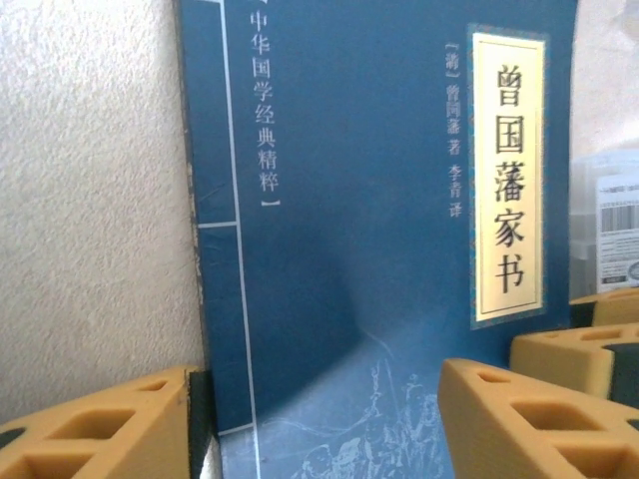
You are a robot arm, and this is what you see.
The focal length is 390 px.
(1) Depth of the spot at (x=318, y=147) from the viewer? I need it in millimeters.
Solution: 96 mm.
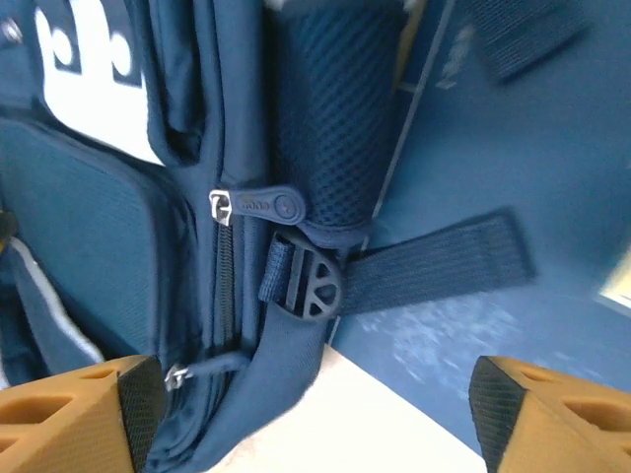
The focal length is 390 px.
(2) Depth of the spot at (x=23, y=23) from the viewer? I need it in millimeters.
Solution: 189 mm.
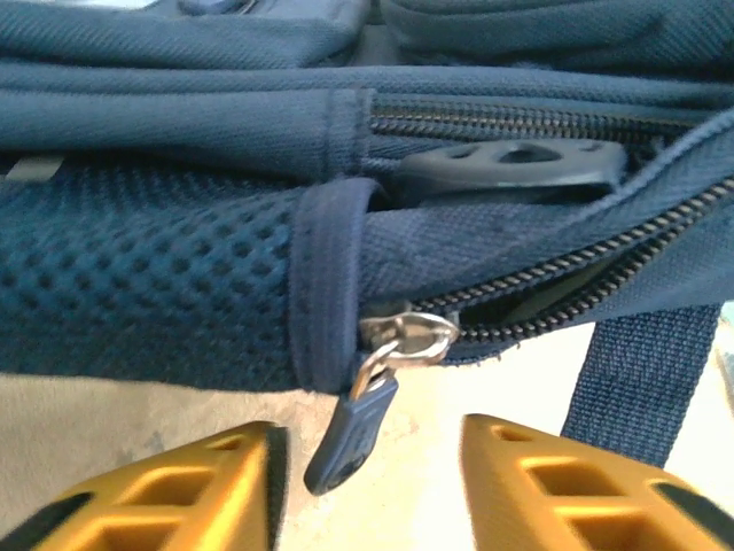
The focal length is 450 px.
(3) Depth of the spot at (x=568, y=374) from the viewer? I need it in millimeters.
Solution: 248 mm.
